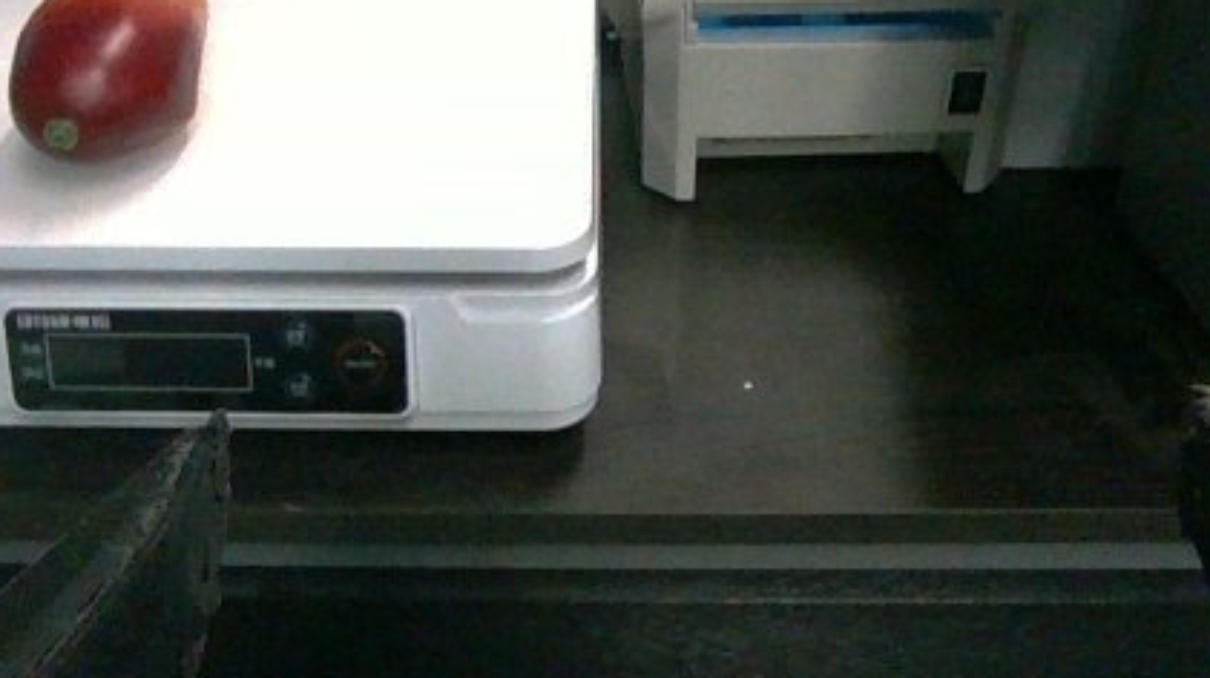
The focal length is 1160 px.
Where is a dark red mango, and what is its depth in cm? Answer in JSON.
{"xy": [107, 56], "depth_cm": 38.3}
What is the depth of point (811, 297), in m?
0.49
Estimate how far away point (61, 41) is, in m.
0.38
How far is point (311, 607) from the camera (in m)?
0.41
